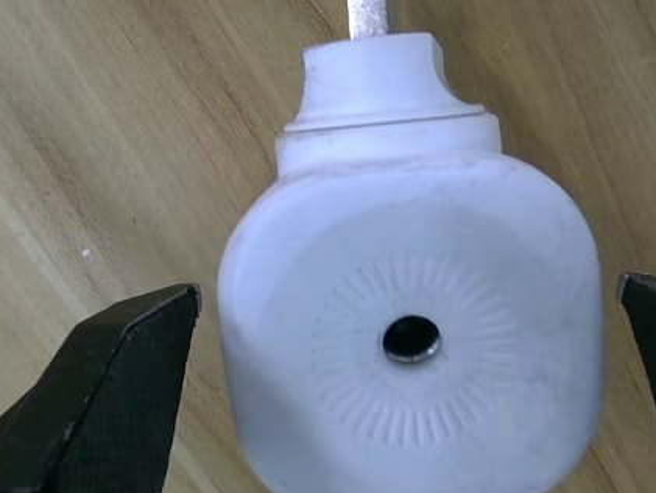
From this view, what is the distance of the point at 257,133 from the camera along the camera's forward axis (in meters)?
0.12

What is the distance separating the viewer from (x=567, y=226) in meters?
0.08

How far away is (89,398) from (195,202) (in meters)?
0.06

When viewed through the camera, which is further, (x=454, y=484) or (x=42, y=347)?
(x=42, y=347)

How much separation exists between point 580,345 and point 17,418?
0.07 metres

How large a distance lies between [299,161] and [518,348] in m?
0.04

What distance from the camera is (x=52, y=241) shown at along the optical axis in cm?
12.4

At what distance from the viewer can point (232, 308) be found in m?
0.08

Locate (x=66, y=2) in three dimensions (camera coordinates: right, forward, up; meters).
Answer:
(-0.049, 0.114, 0.045)

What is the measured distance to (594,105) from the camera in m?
0.11

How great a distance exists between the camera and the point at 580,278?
0.259ft

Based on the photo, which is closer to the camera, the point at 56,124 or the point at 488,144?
the point at 488,144

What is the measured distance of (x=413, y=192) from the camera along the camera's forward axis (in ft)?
0.26

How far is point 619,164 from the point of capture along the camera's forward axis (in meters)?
0.11

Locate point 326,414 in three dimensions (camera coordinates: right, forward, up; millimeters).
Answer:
(0, 85, -23)

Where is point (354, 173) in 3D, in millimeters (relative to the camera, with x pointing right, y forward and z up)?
(4, 80, 9)

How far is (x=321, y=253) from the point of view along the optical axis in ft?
0.26

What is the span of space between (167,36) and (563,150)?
0.08 metres

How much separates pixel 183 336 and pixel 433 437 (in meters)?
0.04

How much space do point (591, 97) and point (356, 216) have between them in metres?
0.06

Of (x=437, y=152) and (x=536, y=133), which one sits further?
(x=536, y=133)
